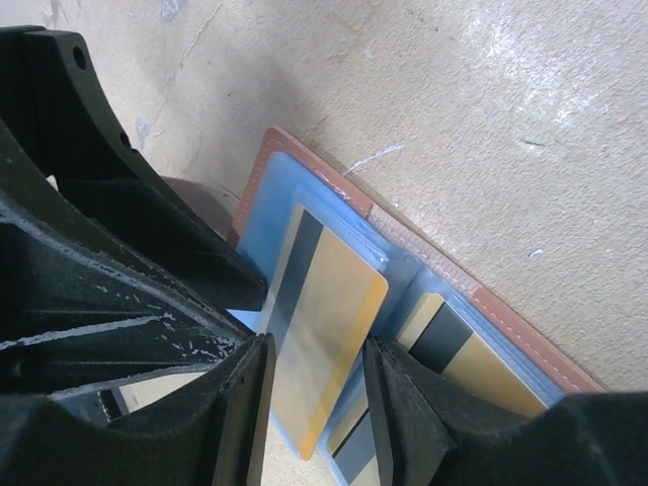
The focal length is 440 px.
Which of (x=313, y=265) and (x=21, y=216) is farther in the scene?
(x=313, y=265)

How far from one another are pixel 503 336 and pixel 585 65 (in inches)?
2.96

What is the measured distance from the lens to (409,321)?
5.64 inches

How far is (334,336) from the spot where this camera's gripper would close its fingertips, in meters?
0.015

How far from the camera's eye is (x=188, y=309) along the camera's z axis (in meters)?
0.141

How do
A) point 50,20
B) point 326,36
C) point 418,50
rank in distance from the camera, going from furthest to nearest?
point 50,20 > point 326,36 > point 418,50

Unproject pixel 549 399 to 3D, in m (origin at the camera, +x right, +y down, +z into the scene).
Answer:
(0.060, 0.042, 0.116)

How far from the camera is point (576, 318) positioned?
4.51 inches

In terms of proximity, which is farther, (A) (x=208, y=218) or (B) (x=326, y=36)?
(A) (x=208, y=218)

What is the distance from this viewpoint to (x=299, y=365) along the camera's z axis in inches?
6.90

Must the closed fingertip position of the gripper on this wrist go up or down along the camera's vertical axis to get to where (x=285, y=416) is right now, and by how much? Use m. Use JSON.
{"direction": "down", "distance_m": 0.037}

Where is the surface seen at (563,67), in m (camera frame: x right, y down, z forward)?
(0.061, -0.044, 0.110)

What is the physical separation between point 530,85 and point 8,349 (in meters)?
0.170

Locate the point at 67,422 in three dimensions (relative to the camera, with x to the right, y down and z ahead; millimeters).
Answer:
(-24, 16, 40)

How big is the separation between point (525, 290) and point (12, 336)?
15.1cm

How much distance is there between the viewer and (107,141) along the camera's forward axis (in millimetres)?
153

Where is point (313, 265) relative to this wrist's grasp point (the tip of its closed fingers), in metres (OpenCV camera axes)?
(-0.002, -0.029, 0.016)

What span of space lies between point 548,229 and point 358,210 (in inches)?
2.46

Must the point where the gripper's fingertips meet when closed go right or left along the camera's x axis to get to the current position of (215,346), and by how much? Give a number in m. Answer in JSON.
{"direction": "left", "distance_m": 0.035}

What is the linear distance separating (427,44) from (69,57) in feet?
0.382

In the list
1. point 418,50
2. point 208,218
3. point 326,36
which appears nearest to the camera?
point 418,50

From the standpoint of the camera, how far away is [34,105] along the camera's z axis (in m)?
0.145

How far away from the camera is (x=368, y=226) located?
0.492ft

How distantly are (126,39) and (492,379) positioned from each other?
0.855 ft

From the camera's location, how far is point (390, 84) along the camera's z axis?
144 mm

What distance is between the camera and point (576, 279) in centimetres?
11.4
